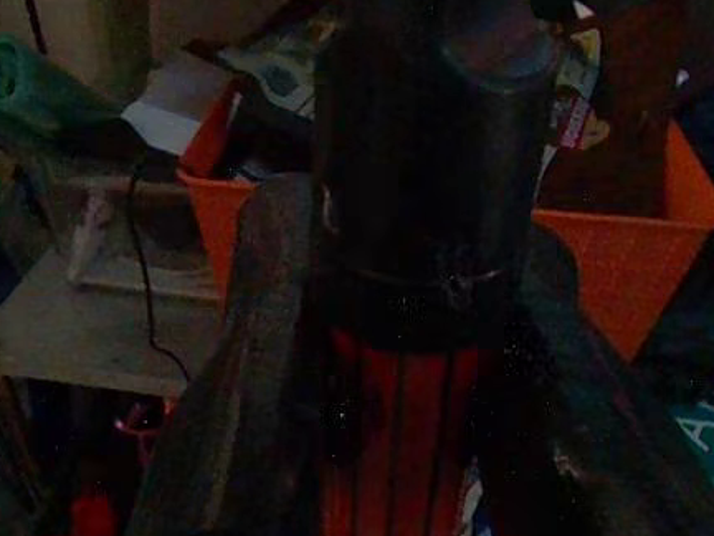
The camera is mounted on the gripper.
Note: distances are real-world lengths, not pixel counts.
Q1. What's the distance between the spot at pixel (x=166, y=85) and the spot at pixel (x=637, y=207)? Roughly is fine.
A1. About 32 cm.

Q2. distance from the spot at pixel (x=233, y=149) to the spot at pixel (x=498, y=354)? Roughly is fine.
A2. About 37 cm.

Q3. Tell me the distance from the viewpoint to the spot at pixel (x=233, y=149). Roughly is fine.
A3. About 42 cm.

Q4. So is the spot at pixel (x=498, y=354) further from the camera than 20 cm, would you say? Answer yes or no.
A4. No.

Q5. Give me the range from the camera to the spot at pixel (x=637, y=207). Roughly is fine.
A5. About 41 cm.

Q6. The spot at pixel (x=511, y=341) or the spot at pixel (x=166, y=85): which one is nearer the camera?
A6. The spot at pixel (x=511, y=341).

